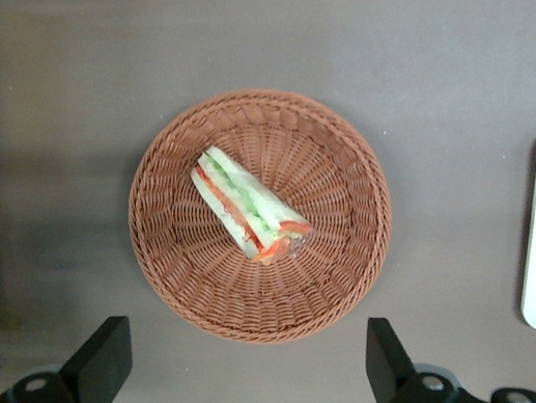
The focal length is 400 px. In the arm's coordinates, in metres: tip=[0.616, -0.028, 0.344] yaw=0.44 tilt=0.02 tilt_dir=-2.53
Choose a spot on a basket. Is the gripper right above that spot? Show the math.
Basket: at (170, 251)
Spot straight below the gripper: (273, 206)
Offset right in the picture ≈ -0.130 m
Offset up in the picture ≈ -0.072 m
Picture right, in the arm's axes = (cos(yaw), sin(yaw)) = (cos(0.44), sin(0.44)) = (0.905, 0.426)
Picture up, in the arm's axes = (-sin(yaw), cos(yaw)) = (-0.426, 0.905)
Move = offset right × picture right + offset up × picture up = -0.130 × (0.905, 0.426) + (-0.072) × (-0.426, 0.905) = (-0.087, -0.121) m
Goal = tip + move = (0.616, -0.028) + (-0.087, -0.121) = (0.529, -0.149) m
Distance to move = √((-0.087)² + (-0.121)²) = 0.149 m
Lined up (within 0.02 m)? 0.149 ≥ 0.02, so no
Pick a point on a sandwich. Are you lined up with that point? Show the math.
Sandwich: at (248, 203)
Spot straight below the gripper: (273, 206)
Offset right in the picture ≈ -0.025 m
Offset up in the picture ≈ 0.003 m
Picture right, in the arm's axes = (cos(yaw), sin(yaw)) = (cos(0.44), sin(0.44)) = (0.905, 0.426)
Picture up, in the arm's axes = (-sin(yaw), cos(yaw)) = (-0.426, 0.905)
Move = offset right × picture right + offset up × picture up = -0.025 × (0.905, 0.426) + 0.003 × (-0.426, 0.905) = (-0.024, -0.008) m
Goal = tip + move = (0.616, -0.028) + (-0.024, -0.008) = (0.592, -0.036) m
Distance to move = √((-0.024)² + (-0.008)²) = 0.025 m
Lined up (within 0.02 m)? 0.025 ≥ 0.02, so no
